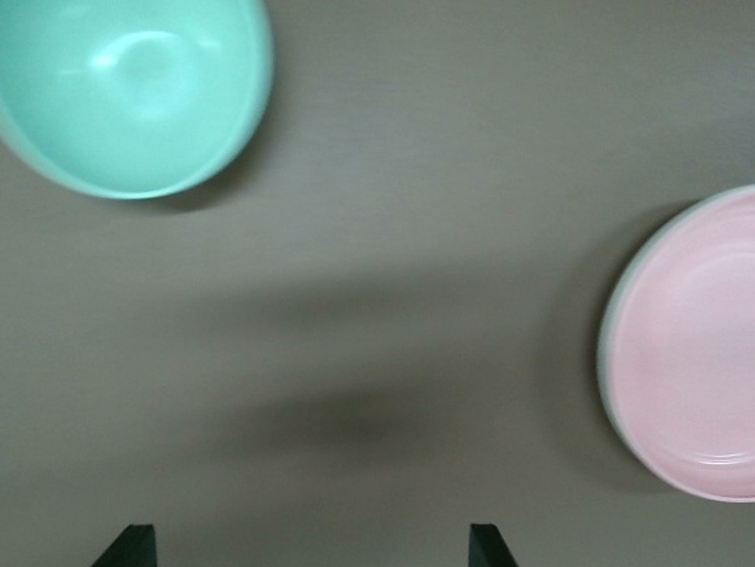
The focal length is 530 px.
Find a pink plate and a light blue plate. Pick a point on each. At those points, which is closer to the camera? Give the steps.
Pink plate: at (692, 326), depth ≈ 34.2 cm
Light blue plate: at (128, 99), depth ≈ 29.1 cm
Compare the depths: 29.1 < 34.2
Answer: light blue plate
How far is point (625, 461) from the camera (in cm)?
36.8
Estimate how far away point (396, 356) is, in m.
0.345
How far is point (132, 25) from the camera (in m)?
0.280
